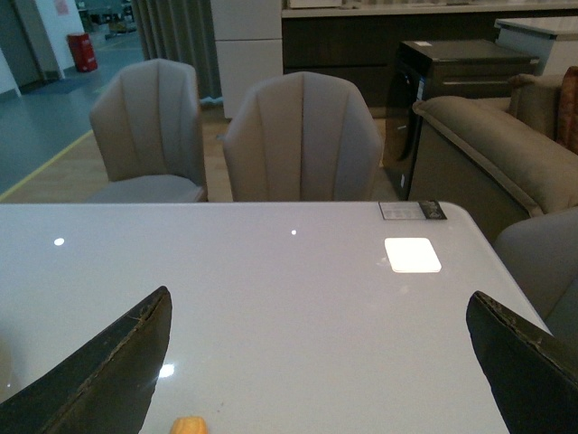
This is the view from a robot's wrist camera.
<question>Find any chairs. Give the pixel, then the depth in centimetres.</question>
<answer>302,136, 101.9 centimetres</answer>
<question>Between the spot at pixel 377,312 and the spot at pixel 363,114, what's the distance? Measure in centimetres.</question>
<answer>approx. 57.5 centimetres</answer>
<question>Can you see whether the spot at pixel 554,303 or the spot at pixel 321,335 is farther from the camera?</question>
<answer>the spot at pixel 554,303</answer>
